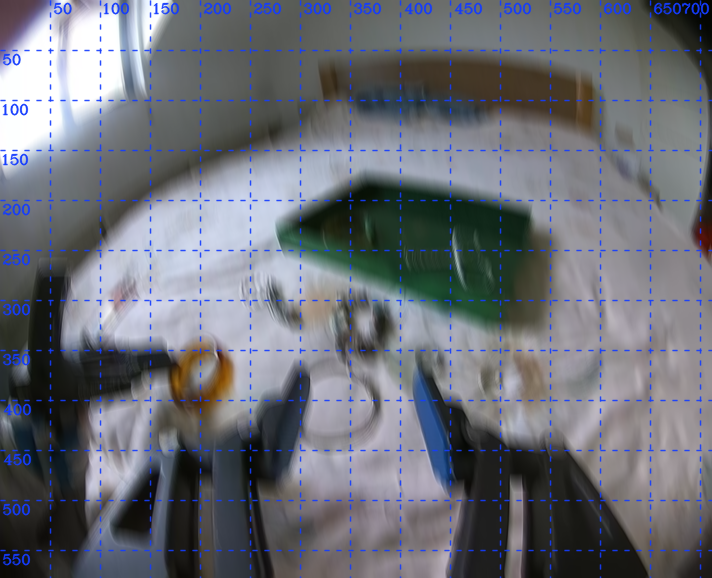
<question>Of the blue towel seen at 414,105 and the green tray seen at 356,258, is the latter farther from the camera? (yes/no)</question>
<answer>no</answer>
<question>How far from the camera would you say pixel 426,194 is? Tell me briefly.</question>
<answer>Roughly 16.6 in.</answer>
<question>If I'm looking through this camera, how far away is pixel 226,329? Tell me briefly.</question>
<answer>Close to 10.6 in.</answer>
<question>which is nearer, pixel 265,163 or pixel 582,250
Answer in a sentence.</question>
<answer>The nearer one is pixel 582,250.</answer>
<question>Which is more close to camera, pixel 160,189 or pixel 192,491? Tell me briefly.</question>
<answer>pixel 192,491</answer>
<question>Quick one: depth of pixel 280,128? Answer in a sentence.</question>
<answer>It's about 73.8 in away.</answer>
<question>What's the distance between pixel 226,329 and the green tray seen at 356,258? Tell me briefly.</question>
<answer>Around 6.4 in, point to point.</answer>
